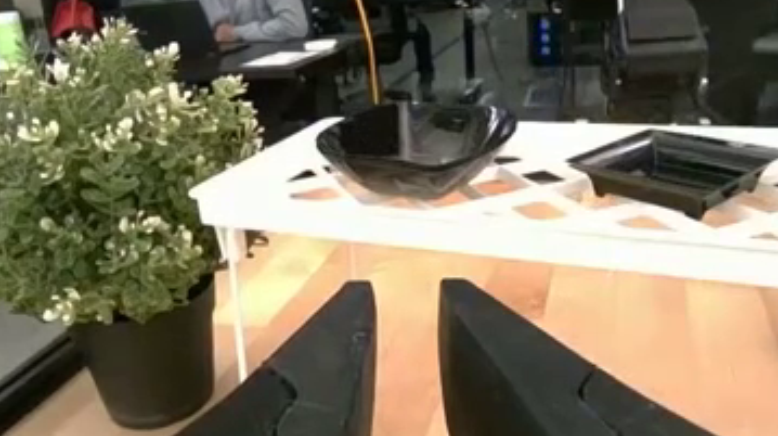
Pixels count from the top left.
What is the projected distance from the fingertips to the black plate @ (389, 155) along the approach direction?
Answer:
0.192 metres.
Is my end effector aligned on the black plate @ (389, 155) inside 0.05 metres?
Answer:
Yep.
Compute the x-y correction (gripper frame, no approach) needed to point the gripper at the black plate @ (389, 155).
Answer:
Right 0.008 metres, down 0.033 metres.
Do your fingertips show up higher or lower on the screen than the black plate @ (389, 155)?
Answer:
Lower.
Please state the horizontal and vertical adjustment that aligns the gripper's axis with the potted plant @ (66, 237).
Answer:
Left 0.135 metres, down 0.070 metres.
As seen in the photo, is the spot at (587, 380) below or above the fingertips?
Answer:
Below.
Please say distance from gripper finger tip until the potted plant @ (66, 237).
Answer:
0.242 metres.
